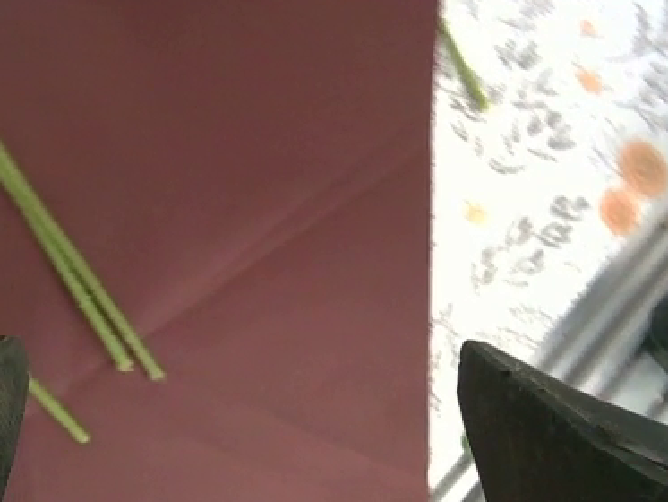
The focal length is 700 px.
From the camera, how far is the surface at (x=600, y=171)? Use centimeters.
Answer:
Roughly 47.2 centimeters.
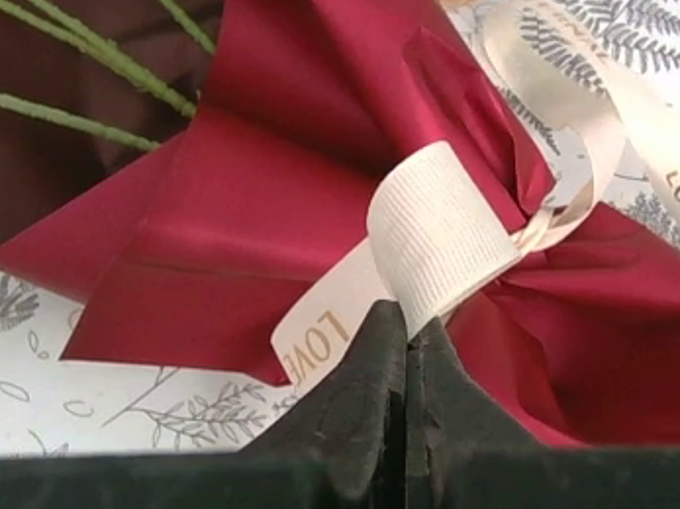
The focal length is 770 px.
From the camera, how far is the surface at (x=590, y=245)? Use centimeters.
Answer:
Roughly 27.9 centimeters.
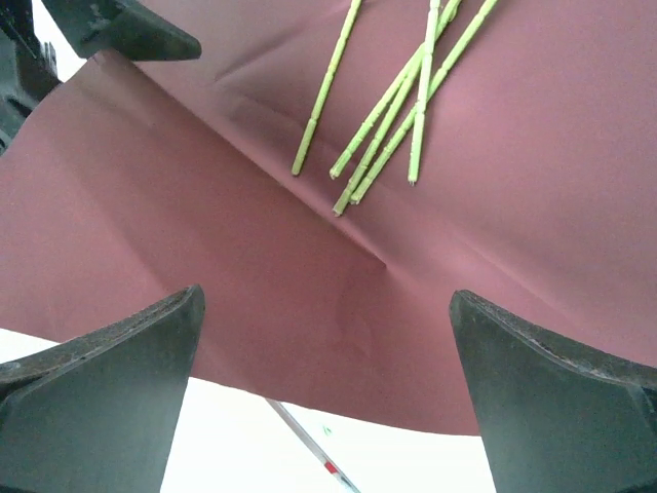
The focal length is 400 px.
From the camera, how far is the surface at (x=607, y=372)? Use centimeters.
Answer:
Roughly 7.2 centimeters.
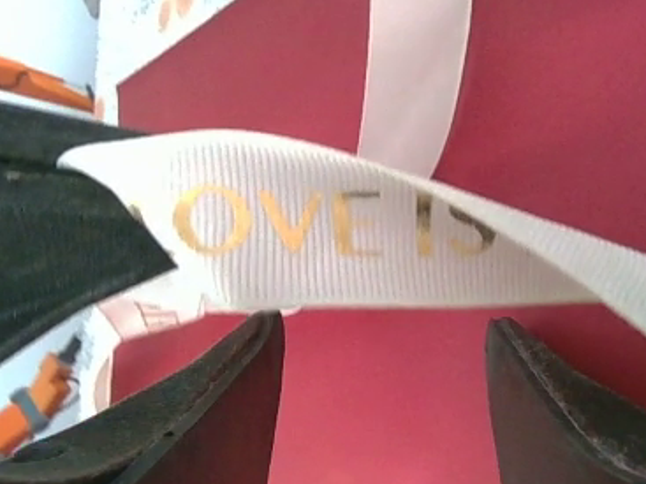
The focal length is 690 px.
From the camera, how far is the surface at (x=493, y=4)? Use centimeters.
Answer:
Roughly 15.2 centimeters.
